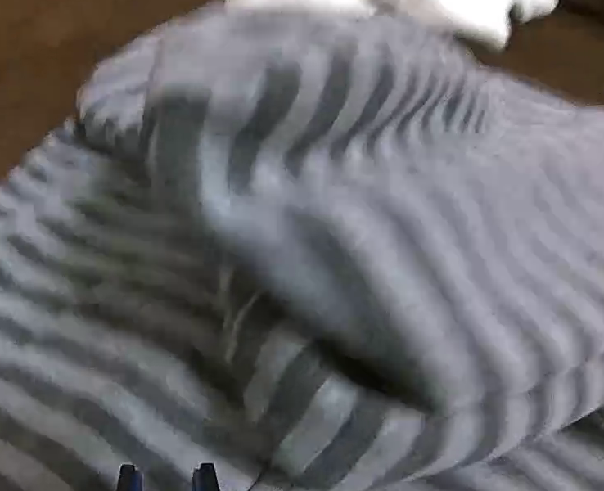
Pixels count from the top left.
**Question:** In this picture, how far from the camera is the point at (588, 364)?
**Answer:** 13.5 cm

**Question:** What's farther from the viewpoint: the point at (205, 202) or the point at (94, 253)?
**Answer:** the point at (94, 253)

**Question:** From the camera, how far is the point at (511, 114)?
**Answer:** 22.5 cm

